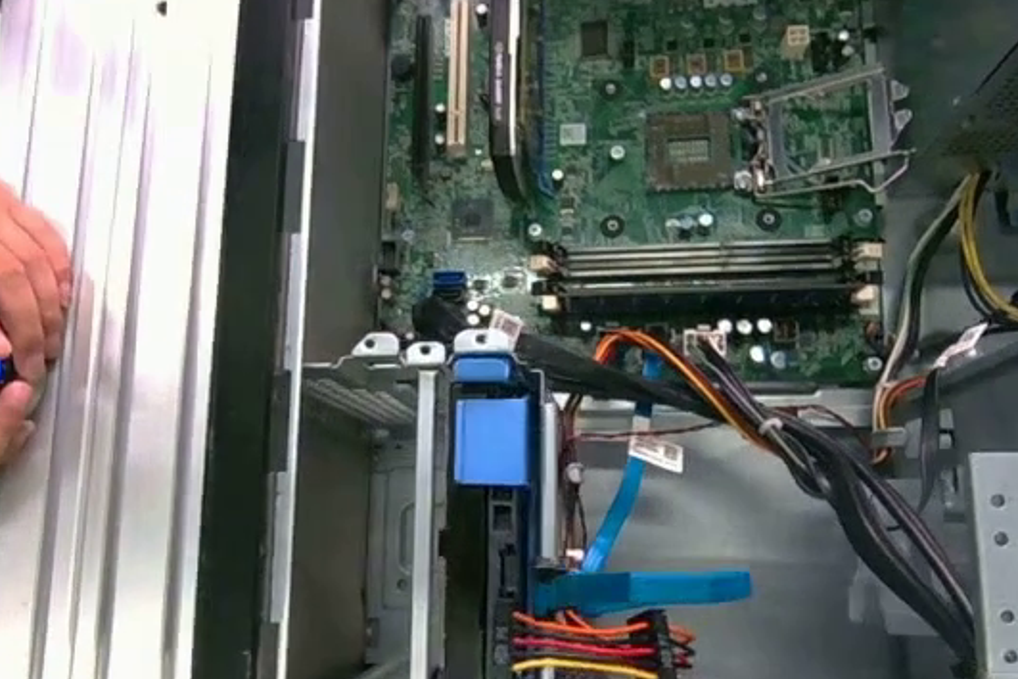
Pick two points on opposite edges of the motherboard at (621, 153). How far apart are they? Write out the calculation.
True size: about 25.5 cm
Edge pixels: (388, 141), (901, 168)
Apparent size = sqrt((901 - 388)^2 + (168 - 141)^2) = 514 px
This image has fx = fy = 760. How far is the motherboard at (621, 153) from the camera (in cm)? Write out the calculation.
Distance from the camera = focal length * true size / apparent size = 760 * 25.5 / 514 = 37.7 cm
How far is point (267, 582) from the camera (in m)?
0.23
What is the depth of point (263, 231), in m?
0.24
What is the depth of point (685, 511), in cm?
37.8
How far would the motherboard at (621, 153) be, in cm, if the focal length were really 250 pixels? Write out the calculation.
Distance from the camera = focal length * true size / apparent size = 250 * 25.5 / 514 = 12.4 cm
